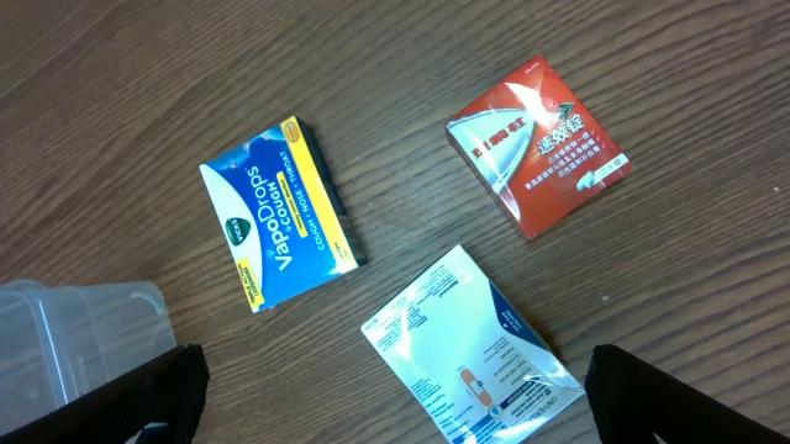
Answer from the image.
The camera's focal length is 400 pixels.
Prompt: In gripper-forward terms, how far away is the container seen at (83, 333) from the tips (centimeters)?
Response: About 10.1 centimeters.

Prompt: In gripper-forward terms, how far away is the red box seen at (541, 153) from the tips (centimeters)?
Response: About 15.8 centimeters.

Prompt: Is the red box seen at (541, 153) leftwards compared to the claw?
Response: No.

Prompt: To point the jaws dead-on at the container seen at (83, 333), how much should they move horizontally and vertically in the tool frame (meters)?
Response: Left 0.172 meters / down 0.078 meters.

